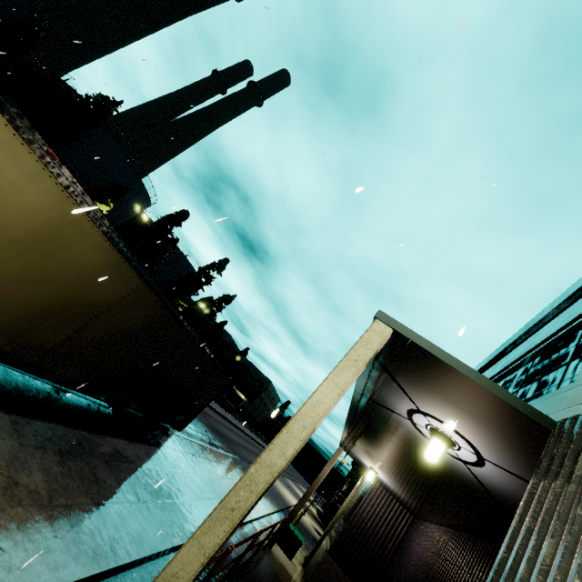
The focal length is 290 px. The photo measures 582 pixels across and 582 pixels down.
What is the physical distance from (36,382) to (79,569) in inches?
193

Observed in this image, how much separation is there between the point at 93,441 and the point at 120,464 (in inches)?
37.3

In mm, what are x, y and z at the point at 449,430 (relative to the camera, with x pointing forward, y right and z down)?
(4367, 2381, 2095)

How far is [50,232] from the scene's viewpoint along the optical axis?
4.56m

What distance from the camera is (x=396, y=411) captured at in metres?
5.39

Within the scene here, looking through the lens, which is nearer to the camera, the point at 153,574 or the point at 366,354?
the point at 366,354

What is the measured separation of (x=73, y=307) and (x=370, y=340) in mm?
5472

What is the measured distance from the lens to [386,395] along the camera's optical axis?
523 cm

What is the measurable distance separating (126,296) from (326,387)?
5.04 m

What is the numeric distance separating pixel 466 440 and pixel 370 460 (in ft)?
24.8

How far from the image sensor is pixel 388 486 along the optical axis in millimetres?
11461

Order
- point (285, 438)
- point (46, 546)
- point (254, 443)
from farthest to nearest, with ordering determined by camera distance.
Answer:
point (254, 443), point (46, 546), point (285, 438)

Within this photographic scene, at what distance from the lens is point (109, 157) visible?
120 feet

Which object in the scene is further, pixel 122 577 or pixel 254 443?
pixel 254 443

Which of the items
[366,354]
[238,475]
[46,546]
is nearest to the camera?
[366,354]

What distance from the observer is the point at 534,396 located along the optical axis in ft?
13.4

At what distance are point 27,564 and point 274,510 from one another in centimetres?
2041

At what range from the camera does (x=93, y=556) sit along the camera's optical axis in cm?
469

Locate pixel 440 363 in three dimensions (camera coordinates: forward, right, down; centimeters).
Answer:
(337, 173, 84)

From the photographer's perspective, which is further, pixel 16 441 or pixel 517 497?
pixel 16 441

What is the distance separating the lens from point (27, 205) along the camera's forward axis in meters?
4.17

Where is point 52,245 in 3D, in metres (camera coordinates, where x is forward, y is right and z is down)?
(4.68, -3.84, -0.74)

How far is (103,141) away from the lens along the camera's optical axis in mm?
35812
